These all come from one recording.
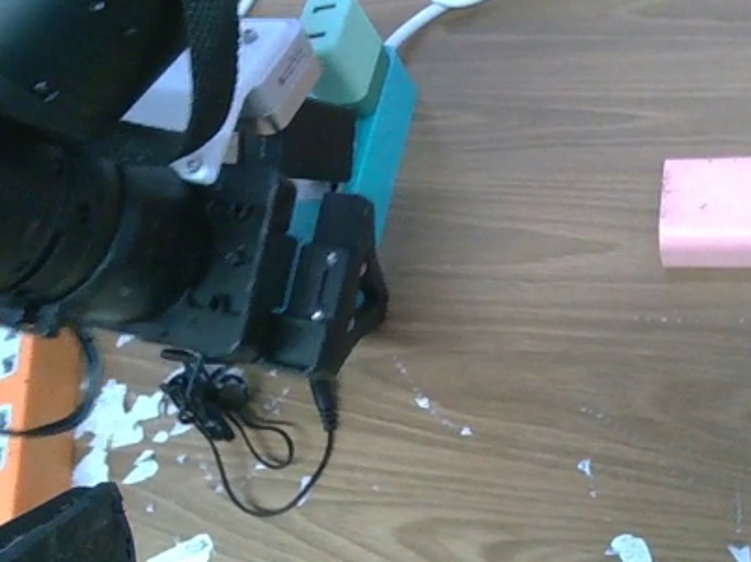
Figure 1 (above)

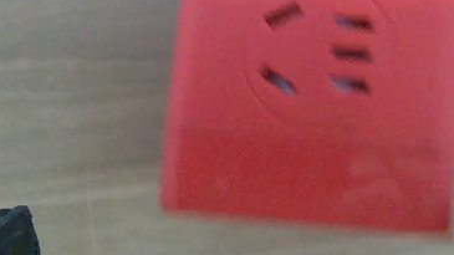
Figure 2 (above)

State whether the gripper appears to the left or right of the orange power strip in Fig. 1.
Right
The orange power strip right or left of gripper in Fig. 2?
Right
